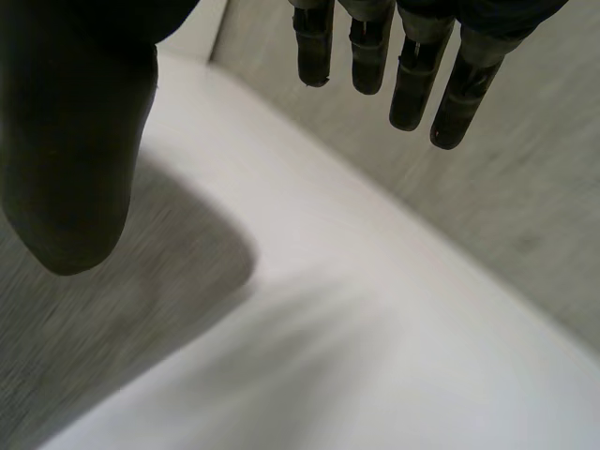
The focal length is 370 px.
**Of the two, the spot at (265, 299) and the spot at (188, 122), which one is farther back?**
the spot at (188, 122)

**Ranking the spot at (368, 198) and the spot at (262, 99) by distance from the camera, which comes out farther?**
the spot at (262, 99)

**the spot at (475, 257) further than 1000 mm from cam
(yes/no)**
no

